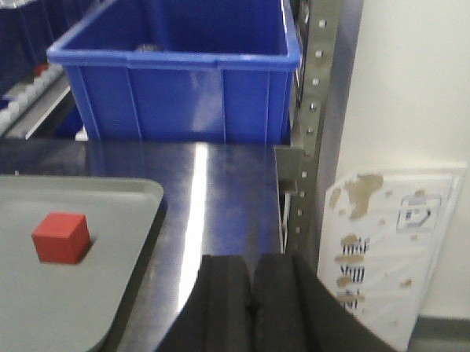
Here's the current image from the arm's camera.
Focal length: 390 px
Lateral offset, tool tip to the red block at pixel [61, 240]? A rough figure will do. Left by 0.17 m.
In the left-right direction, how far is the tray at pixel [58, 308] from the fingers? A rough figure will do. Left by 0.16 m.
tcp to the red block at pixel [61, 240] along the approach axis, how far
A rough figure will do. 0.21 m.
What forward advance puts the fingertips level with the tray at pixel [58, 308]? A rough figure will do. 0.17 m.
